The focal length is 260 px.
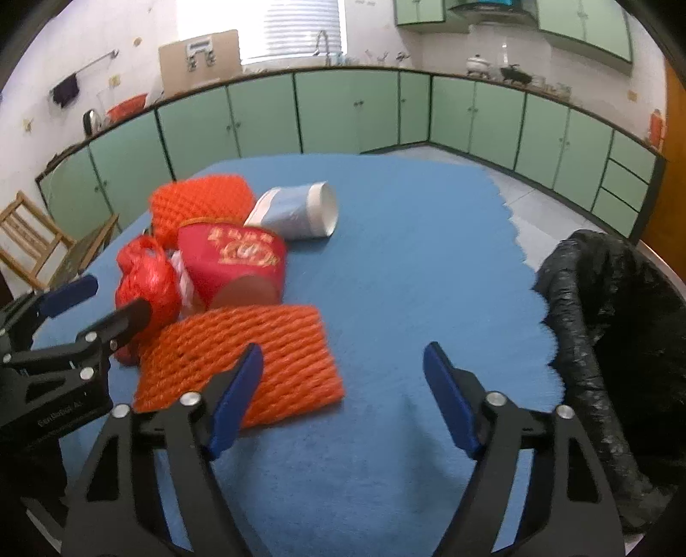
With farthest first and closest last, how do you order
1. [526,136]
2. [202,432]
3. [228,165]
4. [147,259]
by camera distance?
[526,136], [228,165], [147,259], [202,432]

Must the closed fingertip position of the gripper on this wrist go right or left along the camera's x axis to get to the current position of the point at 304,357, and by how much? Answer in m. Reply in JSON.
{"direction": "left", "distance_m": 0.022}

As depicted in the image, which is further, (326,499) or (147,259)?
(147,259)

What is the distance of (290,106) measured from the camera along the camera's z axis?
53.50 inches

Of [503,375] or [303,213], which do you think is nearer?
[503,375]

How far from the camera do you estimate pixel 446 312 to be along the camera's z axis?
0.565 ft

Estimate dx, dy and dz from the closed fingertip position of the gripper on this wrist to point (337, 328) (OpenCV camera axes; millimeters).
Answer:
(-6, -6, 41)

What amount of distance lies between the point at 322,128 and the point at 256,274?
1.761 meters

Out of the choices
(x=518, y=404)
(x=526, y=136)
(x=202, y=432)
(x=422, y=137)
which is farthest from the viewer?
(x=422, y=137)

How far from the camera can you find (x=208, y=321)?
13.3cm

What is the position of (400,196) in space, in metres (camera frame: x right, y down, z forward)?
(0.066, -0.103, 0.303)

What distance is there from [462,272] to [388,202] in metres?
0.132

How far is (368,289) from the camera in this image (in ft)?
0.637

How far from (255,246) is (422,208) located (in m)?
0.189

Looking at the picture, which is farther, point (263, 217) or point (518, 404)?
point (263, 217)

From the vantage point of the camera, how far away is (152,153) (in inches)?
40.84

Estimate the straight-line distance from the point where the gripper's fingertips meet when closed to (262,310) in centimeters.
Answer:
5.5

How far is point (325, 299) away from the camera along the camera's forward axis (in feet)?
0.622

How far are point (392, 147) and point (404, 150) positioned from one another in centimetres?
11.6

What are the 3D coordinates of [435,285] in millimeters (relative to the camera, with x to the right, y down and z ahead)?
(68, 3, 192)

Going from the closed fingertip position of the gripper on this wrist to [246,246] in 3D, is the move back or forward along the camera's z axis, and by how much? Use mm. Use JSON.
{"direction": "forward", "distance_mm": 46}

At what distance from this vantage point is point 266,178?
38.1 cm

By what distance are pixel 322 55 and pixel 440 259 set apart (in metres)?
2.268

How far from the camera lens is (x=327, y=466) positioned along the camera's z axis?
0.105 meters

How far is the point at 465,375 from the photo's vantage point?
0.277 feet

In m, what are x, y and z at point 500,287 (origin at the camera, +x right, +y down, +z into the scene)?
(0.123, 0.005, 0.183)

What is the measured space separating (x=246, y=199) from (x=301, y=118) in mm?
1565
